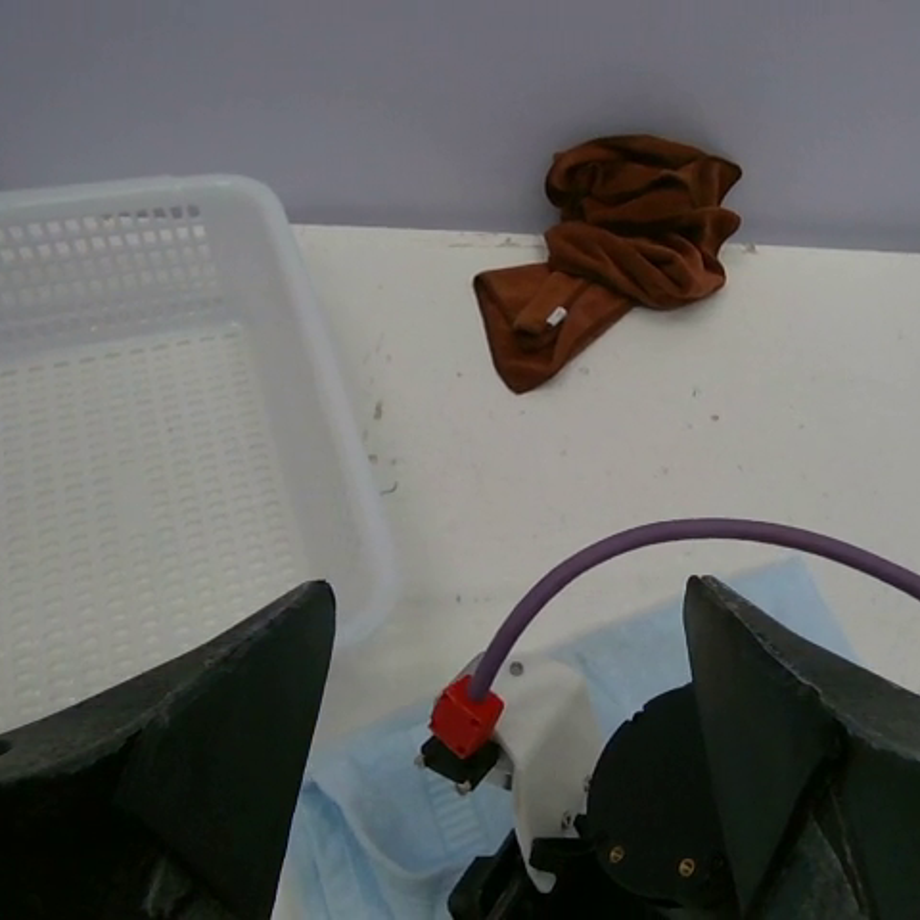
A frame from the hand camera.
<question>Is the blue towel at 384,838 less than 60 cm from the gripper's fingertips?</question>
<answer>yes</answer>
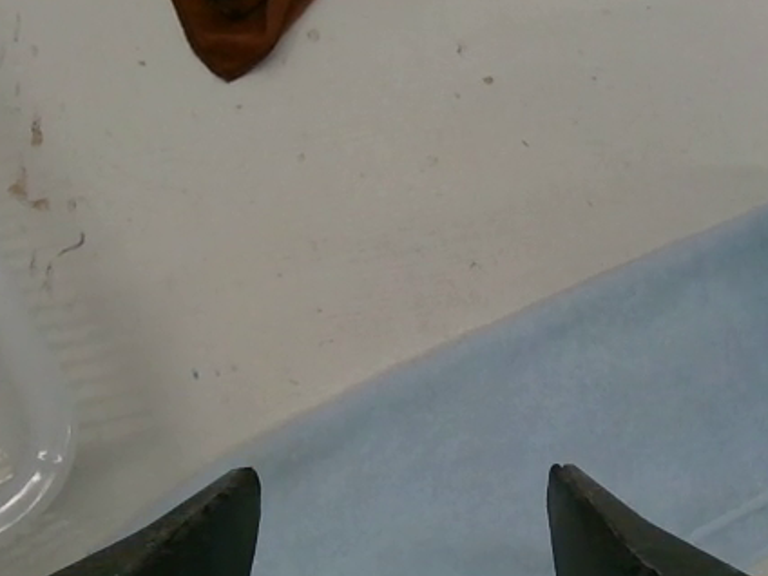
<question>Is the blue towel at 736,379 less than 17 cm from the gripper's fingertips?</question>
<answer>no</answer>
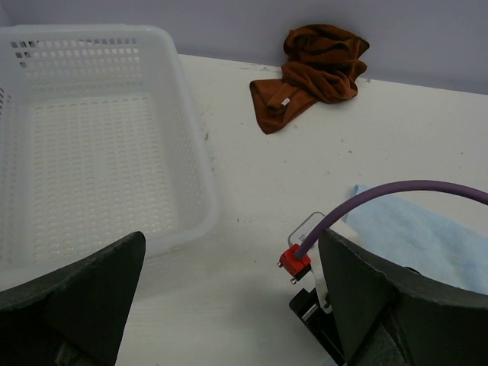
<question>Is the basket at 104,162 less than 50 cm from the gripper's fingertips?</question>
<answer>yes</answer>
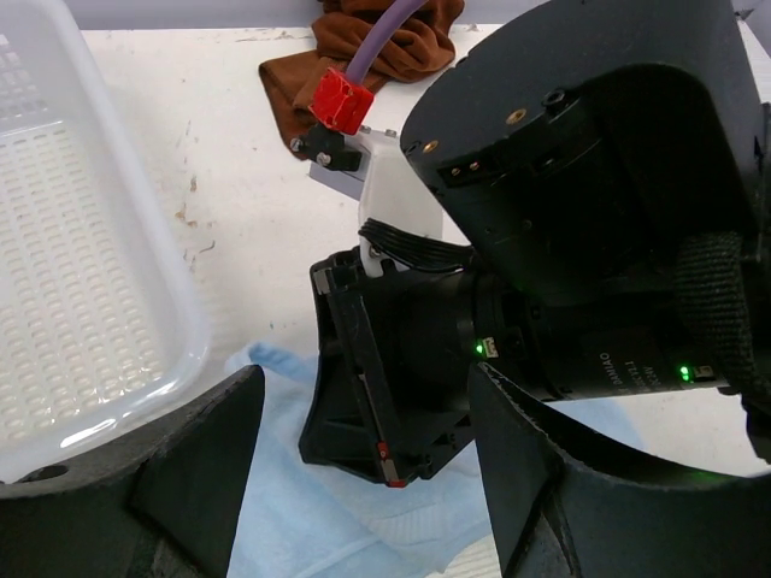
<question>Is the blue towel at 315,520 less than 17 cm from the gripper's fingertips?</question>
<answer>no</answer>
